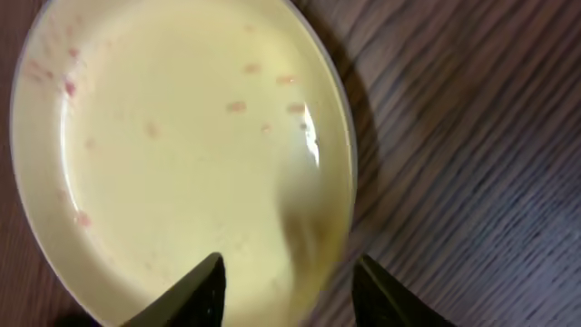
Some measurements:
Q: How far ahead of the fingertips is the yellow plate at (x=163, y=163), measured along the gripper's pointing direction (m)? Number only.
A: 0.070
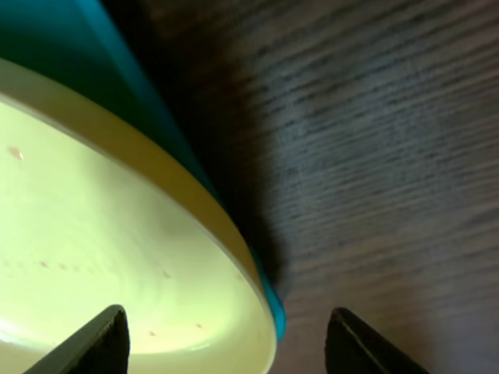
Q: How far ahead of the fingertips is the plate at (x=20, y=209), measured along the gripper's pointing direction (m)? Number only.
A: 0.042
